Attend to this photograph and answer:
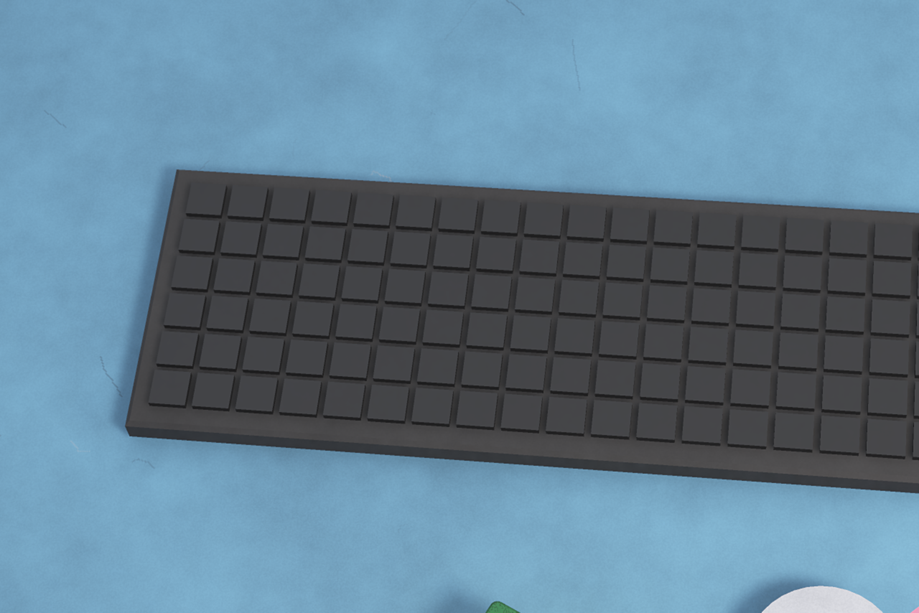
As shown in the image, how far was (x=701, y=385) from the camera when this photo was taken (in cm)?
101.9

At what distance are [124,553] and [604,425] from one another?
20.9 cm

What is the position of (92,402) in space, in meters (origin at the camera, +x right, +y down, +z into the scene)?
(-0.160, 0.042, 1.057)

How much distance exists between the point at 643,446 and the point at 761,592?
0.078 metres

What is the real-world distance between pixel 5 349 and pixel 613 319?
0.270 m

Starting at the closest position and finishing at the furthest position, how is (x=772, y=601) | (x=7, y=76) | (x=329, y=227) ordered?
1. (x=772, y=601)
2. (x=329, y=227)
3. (x=7, y=76)

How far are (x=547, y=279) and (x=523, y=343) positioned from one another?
0.033m

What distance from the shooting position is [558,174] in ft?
3.593

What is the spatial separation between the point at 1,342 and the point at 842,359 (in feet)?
1.211

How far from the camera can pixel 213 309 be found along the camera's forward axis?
3.461 ft

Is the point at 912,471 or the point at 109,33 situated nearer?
the point at 912,471

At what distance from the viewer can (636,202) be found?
1.069 meters

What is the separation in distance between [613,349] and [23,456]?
0.259 metres

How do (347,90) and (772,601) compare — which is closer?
(772,601)

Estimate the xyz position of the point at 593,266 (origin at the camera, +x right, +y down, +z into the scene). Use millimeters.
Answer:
(58, -17, 1051)

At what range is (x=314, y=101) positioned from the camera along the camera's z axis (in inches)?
44.27

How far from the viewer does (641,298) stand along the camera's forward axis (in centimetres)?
104.2

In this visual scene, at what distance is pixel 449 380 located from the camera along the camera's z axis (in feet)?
3.377

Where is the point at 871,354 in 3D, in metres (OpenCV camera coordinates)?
(0.174, 0.020, 1.020)

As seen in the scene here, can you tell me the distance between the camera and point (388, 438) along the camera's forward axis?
3.352 feet

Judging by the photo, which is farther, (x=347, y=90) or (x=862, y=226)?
(x=347, y=90)

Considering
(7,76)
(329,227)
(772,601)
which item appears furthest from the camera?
(7,76)

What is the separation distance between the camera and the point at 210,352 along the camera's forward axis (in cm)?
104.5
